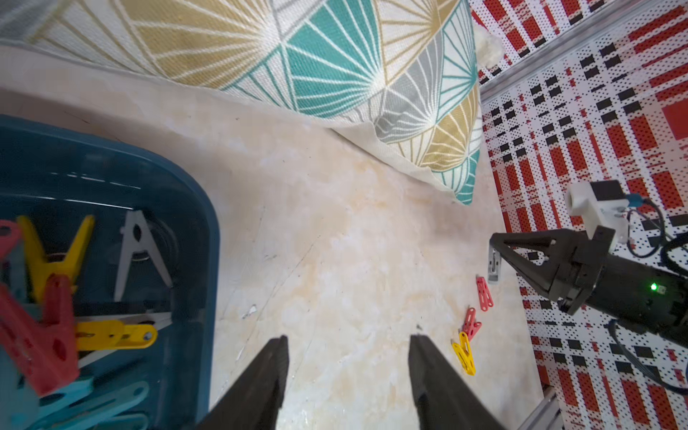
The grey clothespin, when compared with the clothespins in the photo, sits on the right.
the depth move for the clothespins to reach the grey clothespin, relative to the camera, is farther
